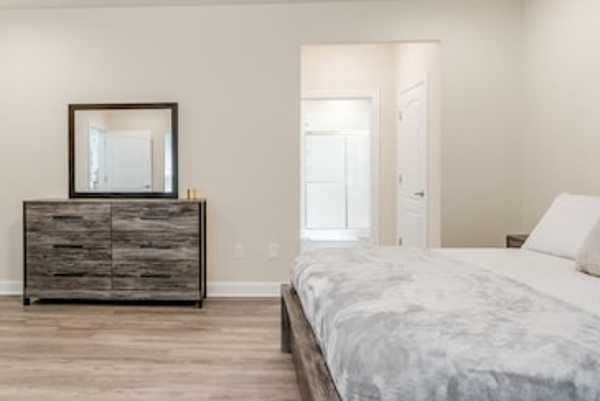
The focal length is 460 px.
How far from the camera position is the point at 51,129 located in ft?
12.8

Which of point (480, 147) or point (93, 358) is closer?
point (93, 358)

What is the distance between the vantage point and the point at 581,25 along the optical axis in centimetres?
351

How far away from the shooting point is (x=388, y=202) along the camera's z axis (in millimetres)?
5716

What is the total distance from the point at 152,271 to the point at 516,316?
9.35 ft

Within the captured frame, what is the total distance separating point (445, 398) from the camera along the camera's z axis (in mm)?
1209

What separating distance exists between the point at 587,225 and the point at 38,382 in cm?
309

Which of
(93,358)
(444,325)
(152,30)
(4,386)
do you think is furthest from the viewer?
(152,30)

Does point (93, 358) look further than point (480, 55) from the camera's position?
No

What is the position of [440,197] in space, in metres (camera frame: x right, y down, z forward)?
(1.20, -0.04, 4.29)

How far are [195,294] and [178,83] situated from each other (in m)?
1.88

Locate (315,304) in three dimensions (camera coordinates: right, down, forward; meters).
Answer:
(0.05, 0.44, 2.04)

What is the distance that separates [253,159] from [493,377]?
3.16 meters

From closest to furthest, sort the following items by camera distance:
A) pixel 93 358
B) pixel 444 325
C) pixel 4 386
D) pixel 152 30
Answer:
pixel 444 325 < pixel 4 386 < pixel 93 358 < pixel 152 30

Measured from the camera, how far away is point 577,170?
3657 mm

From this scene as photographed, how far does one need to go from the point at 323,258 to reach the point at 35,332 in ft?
6.91

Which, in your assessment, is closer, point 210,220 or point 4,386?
point 4,386

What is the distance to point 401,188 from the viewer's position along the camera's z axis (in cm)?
537

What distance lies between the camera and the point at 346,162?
8299 mm

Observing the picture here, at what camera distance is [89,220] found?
3631 millimetres

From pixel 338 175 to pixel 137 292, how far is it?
5173 millimetres

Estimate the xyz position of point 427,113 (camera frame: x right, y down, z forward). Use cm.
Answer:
(117, -84, 453)

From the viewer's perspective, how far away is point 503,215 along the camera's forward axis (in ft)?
14.2
